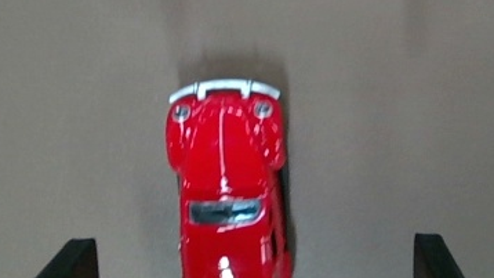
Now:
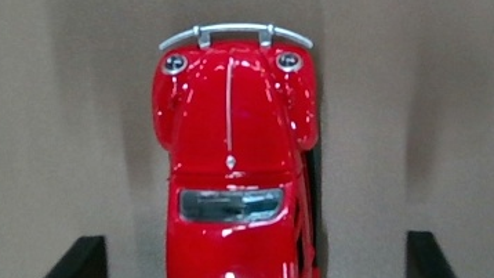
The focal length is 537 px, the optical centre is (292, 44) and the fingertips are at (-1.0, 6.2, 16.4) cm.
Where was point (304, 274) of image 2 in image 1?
[277, 256]
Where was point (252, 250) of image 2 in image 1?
[239, 242]
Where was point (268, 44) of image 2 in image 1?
[247, 97]
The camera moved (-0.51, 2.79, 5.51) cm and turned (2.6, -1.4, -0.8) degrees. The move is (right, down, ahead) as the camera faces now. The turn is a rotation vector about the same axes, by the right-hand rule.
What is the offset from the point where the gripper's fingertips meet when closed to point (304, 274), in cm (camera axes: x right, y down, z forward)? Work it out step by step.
Same point in image 1: (277, 256)
Lens distortion: small
With the camera's turn undone = (277, 256) rotated by (-2.6, 1.4, 0.8) degrees = (287, 284)
Disparity in x = 287 − 304 = -17 px
Pixels from centre = 287 − 292 = -5 px
Depth = (focal length × move right − pixels from centre × move ahead) / disparity = (537 × (-0.51) − (-5) × 5.51) / (-17) = (-273.87 − (-27.55)) / (-17) = -246.32 / (-17) = 14.5 cm
Right of the camera = (x − centre x) × depth / focal length = (304 − 292) × 14.5 / 537 = 0.3 cm
Down from the camera = (y − centre y) × depth / focal length = (274 − 44) × 14.5 / 537 = 6.2 cm
From the fingertips = (right, down, depth) − fingertips = (0.3, 6.2, 14.5) − (-1.0, 6.2, 16.4) = (1.3, 0.0, -1.9) cm
Between the fingers? yes
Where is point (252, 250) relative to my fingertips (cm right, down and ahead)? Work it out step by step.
Same point in image 1: (239, 242)
Lens distortion: small
With the camera's turn undone = (239, 242) rotated by (-2.6, 1.4, 0.8) degrees = (248, 269)
Disparity in y = 269 − 250 = 19 px
Pixels from centre = 269 − 44 = 225 px
Depth = (focal length × move down − pixels from centre × move ahead) / disparity = (537 × 2.79 − 225 × 5.51) / 19 = (1498.23 − 1239.75) / 19 = 258.48 / 19 = 13.6 cm
Right of the camera = (x − centre x) × depth / focal length = (252 − 292) × 13.6 / 537 = -1.0 cm
Down from the camera = (y − centre y) × depth / focal length = (250 − 44) × 13.6 / 537 = 5.2 cm
From the fingertips = (right, down, depth) − fingertips = (-1.0, 5.2, 13.6) − (-1.0, 6.2, 16.4) = (0.0, -1.0, -2.8) cm
Between the fingers? maybe
